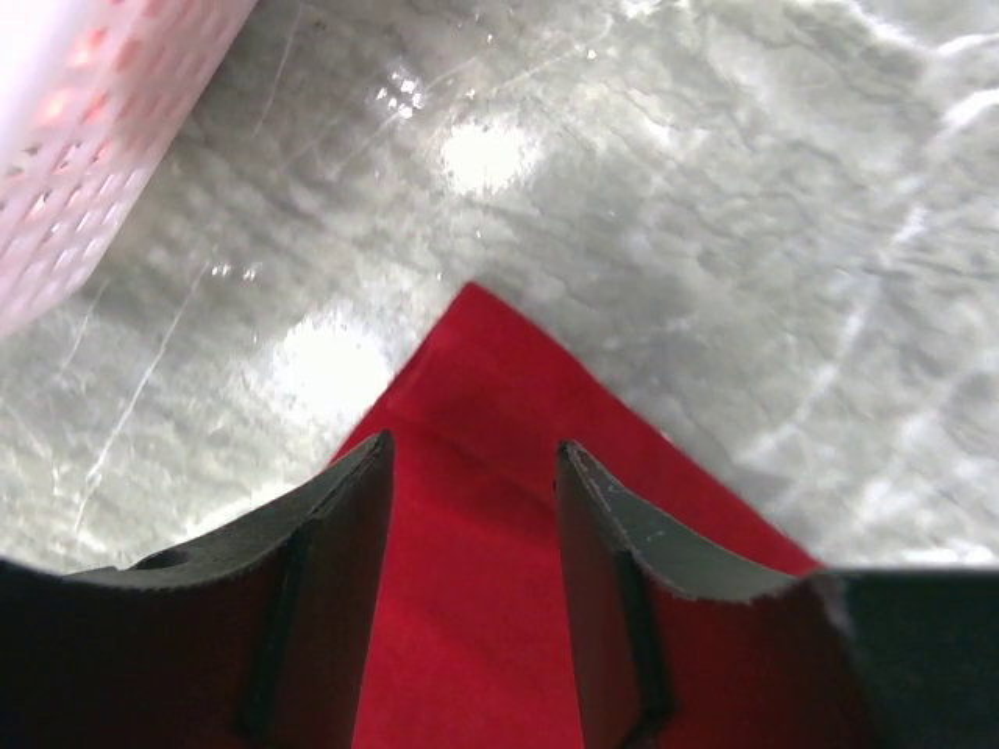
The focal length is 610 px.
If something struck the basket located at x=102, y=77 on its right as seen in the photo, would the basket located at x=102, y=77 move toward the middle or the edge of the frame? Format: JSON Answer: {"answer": "the edge"}
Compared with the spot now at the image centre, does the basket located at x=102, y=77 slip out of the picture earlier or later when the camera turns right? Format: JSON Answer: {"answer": "earlier"}
